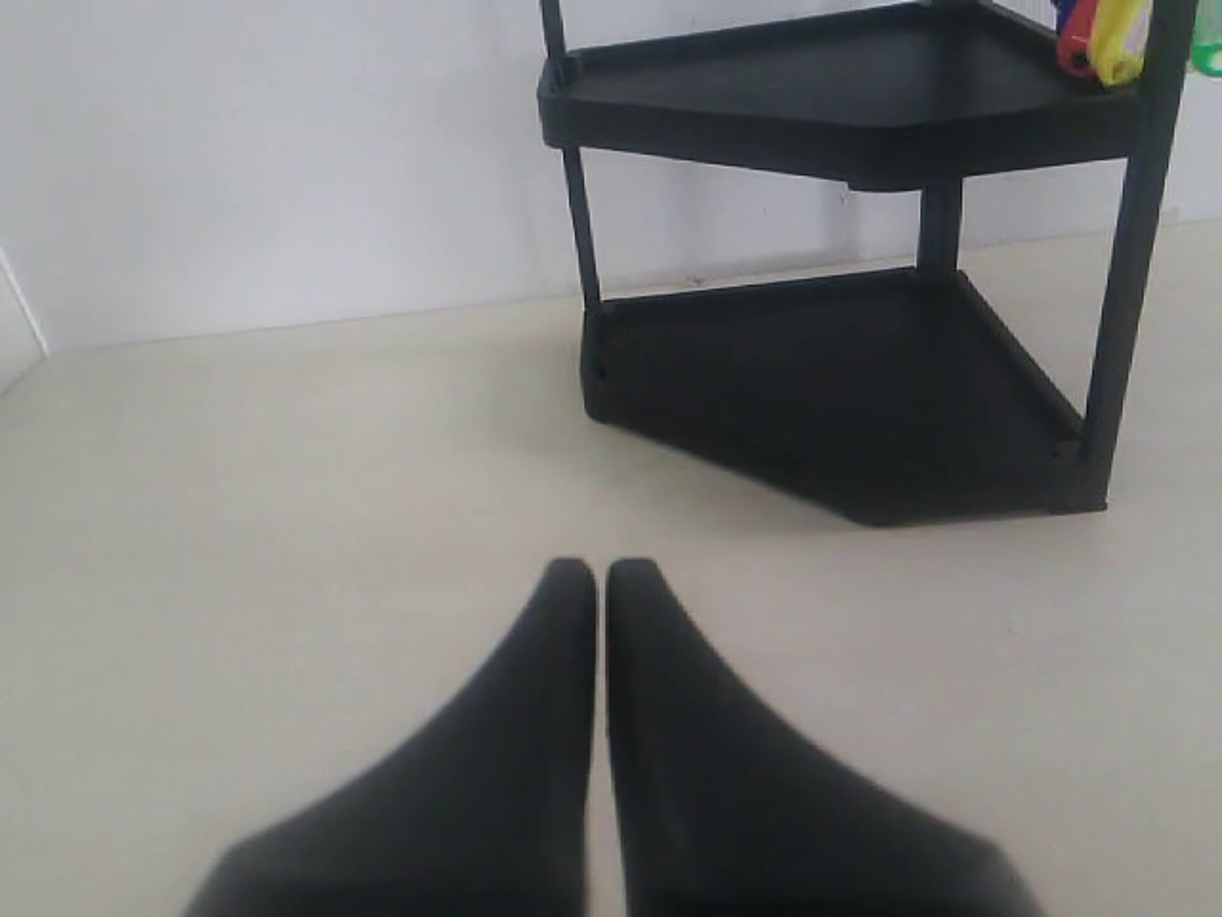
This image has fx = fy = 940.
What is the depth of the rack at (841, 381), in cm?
48.4
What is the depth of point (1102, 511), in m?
0.42
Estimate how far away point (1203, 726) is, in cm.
32.1
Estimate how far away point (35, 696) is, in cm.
41.5
